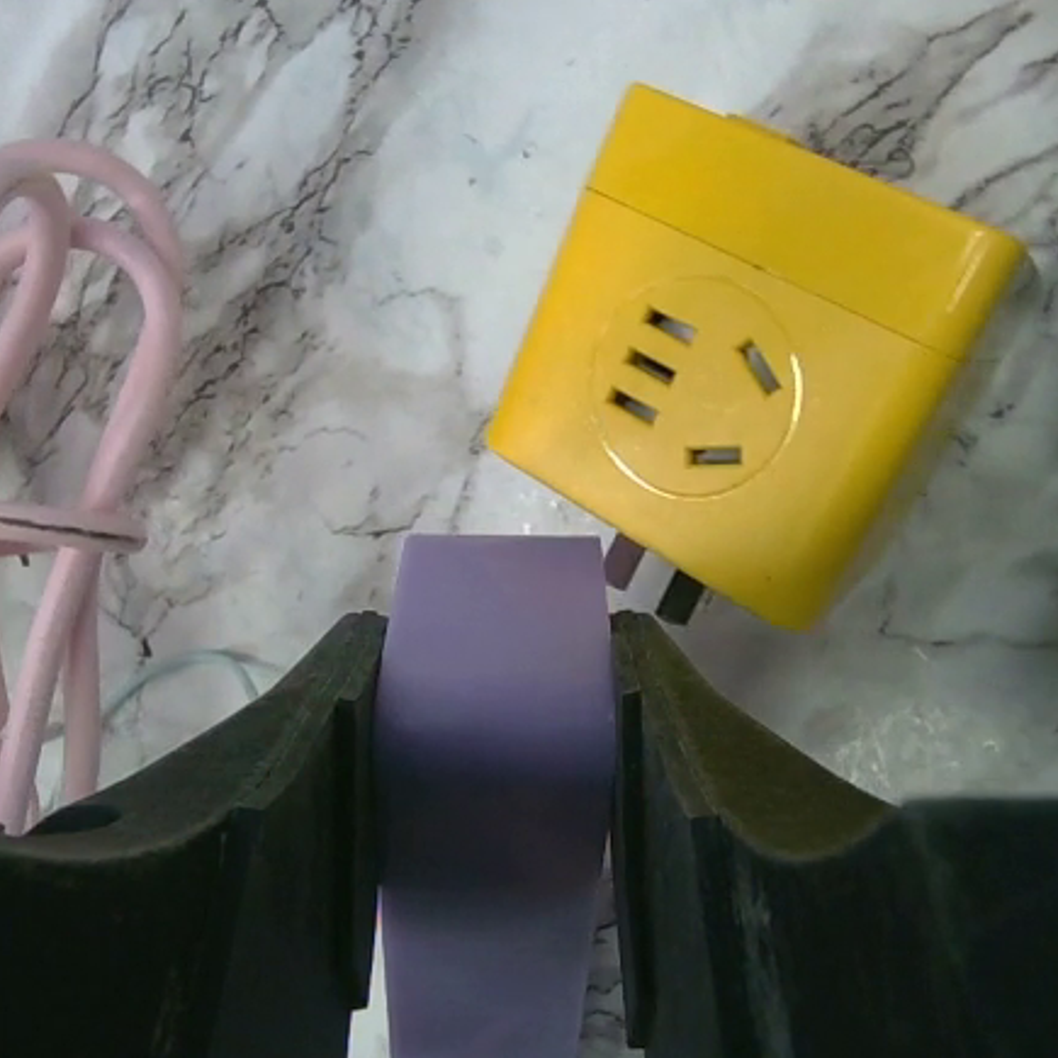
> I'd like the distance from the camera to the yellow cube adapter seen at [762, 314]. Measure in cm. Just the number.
12.7
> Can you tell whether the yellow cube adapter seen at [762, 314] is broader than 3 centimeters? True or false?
True.
